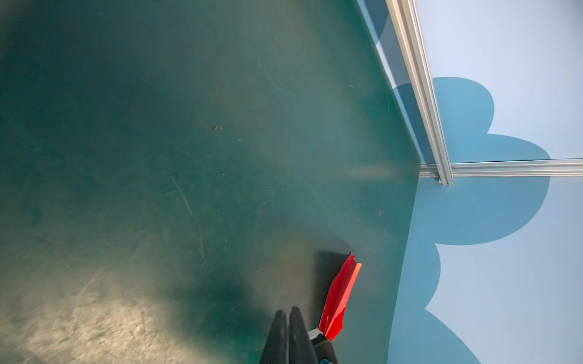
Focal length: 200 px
What distance is the spot at pixel [427, 175] from the camera at? 754 millimeters
Work out how far the plane seen at [342, 292] is from the camera's viewpoint. 369 millimeters
depth of the spot at pixel [323, 290] 375 millimeters
Work out how far the spot at pixel [315, 294] is from the camera's viewpoint. 358 millimeters
